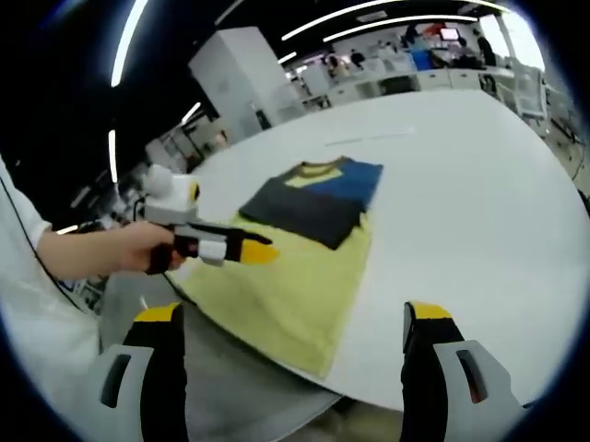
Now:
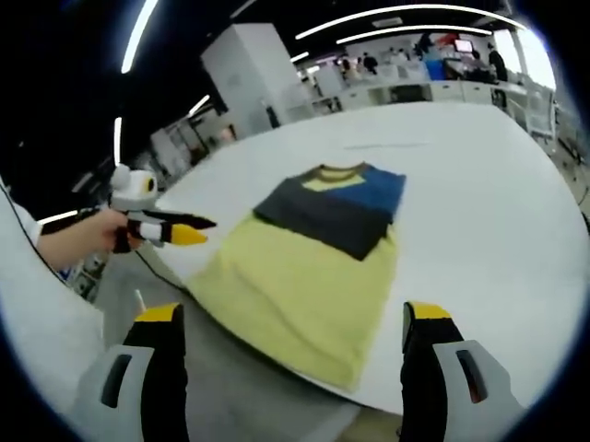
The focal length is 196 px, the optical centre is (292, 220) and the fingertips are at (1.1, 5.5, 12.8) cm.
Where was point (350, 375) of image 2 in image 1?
[322, 361]
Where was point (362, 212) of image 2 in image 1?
[336, 203]
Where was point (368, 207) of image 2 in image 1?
[342, 198]
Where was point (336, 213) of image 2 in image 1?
[312, 206]
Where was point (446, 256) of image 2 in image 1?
[421, 240]
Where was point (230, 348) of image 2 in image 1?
[223, 344]
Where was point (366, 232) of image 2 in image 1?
[339, 222]
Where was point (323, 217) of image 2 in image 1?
[300, 212]
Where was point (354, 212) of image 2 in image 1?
[328, 204]
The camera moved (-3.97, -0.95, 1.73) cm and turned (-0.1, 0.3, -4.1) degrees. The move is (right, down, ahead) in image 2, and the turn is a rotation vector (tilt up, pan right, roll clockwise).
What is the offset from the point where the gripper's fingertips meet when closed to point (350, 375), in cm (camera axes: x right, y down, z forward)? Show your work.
In image 1: (322, 361)
Lens distortion: too large to triangulate
Depth ≈ 15.0 cm
Right of the camera ≈ 6.1 cm
Down from the camera ≈ 16.1 cm
Offset = (right, down, depth) − fingertips = (6.1, 16.1, 15.0) − (1.1, 5.5, 12.8) = (5.0, 10.6, 2.2) cm
Is that point where the fingertips would close? no
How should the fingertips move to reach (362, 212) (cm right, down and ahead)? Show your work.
In image 1: (336, 203)
Lens distortion: too large to triangulate
Depth ≈ 31.9 cm
Right of the camera ≈ 12.0 cm
Down from the camera ≈ -1.5 cm
Offset = (right, down, depth) − fingertips = (12.0, -1.5, 31.9) − (1.1, 5.5, 12.8) = (10.9, -7.0, 19.1) cm
Is that point where the fingertips would close? no
